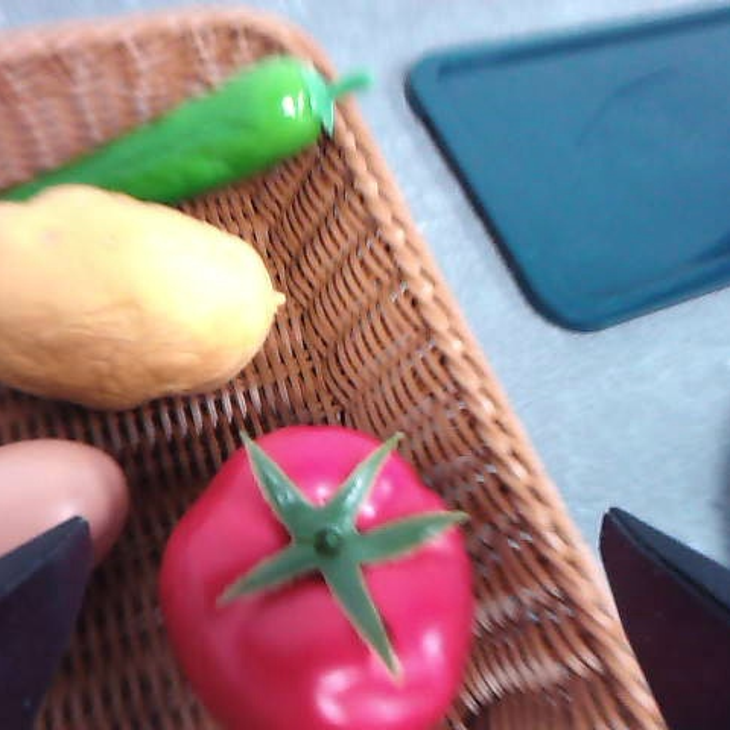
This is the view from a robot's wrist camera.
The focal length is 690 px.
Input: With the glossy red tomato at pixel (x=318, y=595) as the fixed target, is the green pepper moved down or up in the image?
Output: down
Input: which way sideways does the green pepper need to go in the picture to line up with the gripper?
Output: right
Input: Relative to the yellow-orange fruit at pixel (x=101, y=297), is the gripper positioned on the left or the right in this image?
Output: right
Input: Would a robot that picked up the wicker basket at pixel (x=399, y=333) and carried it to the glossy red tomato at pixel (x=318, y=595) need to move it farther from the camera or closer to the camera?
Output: closer
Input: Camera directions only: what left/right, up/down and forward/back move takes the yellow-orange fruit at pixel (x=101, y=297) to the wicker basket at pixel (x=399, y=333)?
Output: 84 mm right / 9 mm down / 31 mm forward
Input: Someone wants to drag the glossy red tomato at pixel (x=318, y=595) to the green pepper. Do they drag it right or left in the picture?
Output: left
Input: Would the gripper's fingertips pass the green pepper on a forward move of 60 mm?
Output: no
